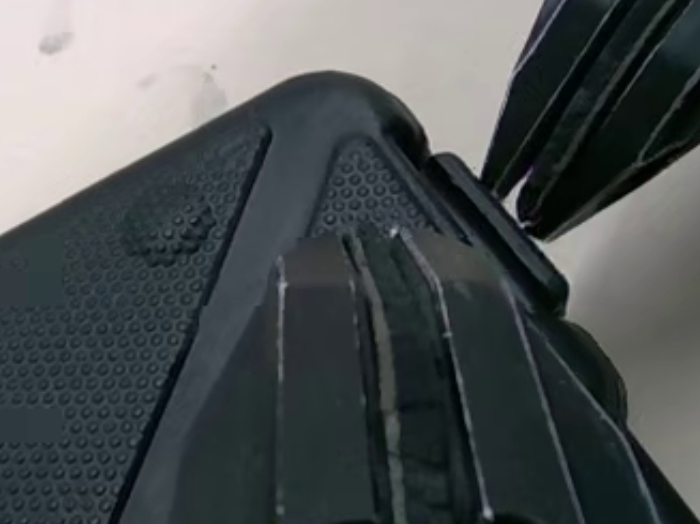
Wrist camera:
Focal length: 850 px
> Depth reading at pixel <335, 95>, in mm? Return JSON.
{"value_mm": 118}
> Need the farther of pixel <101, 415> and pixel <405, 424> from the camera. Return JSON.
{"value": "pixel <101, 415>"}
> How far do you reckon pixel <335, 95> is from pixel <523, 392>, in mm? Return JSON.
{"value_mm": 65}
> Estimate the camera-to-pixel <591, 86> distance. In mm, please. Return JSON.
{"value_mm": 113}
